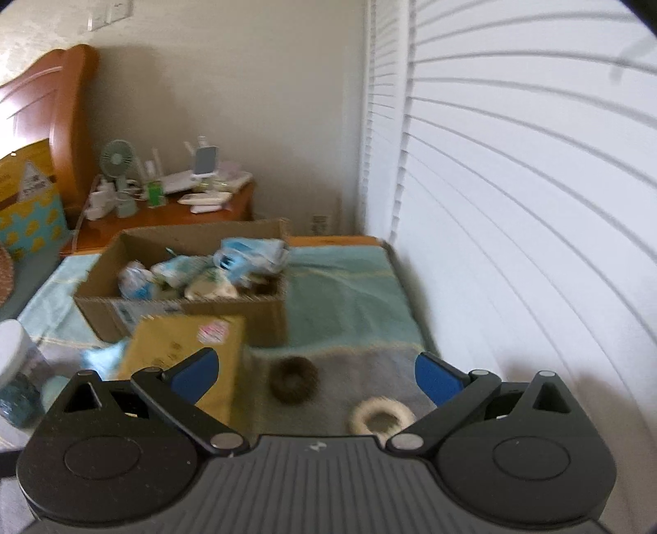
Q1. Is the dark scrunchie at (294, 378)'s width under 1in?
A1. No

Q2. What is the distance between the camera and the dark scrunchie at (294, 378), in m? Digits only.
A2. 0.246

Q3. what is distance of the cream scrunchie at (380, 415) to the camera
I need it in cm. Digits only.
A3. 21.8

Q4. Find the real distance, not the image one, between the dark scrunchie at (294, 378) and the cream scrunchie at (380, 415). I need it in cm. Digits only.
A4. 7.7

